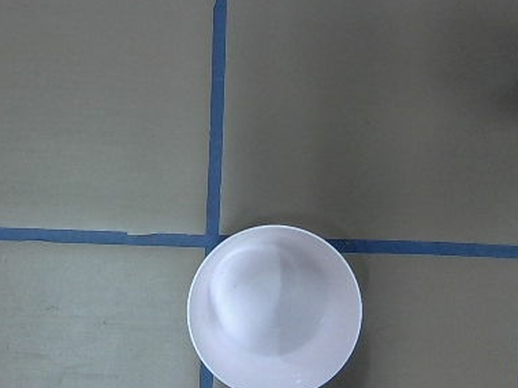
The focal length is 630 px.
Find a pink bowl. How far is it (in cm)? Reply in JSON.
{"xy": [275, 310], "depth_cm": 47.5}
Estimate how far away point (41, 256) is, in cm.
47.7
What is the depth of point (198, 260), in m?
0.476
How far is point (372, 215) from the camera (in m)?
0.473
